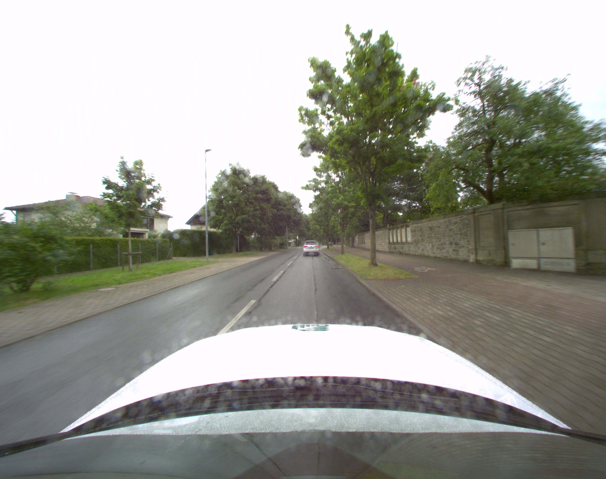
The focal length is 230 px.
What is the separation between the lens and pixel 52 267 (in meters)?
7.04

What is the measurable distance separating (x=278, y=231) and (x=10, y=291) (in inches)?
1203

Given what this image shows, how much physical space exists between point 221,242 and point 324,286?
26007 mm

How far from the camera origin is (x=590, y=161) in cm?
716

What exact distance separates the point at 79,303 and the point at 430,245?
15725 millimetres

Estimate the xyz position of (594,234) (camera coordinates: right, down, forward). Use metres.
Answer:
(9.11, -0.13, 7.18)

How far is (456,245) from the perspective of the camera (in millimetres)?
11482

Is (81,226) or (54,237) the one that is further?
(81,226)

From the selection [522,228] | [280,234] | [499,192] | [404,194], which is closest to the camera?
[522,228]

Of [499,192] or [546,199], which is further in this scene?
[499,192]

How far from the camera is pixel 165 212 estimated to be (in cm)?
1329

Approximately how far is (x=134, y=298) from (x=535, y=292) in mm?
10041

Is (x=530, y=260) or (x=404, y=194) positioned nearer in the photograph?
(x=530, y=260)

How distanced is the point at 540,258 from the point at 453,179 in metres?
5.74

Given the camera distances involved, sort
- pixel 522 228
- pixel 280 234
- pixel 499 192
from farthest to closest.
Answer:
pixel 280 234 → pixel 499 192 → pixel 522 228

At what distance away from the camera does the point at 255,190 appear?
1017 inches

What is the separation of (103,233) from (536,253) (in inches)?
1065

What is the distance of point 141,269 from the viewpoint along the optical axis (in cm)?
1296

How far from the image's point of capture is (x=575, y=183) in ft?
23.0

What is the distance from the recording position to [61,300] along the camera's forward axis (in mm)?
6242

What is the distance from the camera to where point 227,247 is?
3295 centimetres

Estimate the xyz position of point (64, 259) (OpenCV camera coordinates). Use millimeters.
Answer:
(-7937, 669, 7405)

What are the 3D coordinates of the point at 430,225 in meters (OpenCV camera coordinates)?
(7.51, -0.76, 13.86)
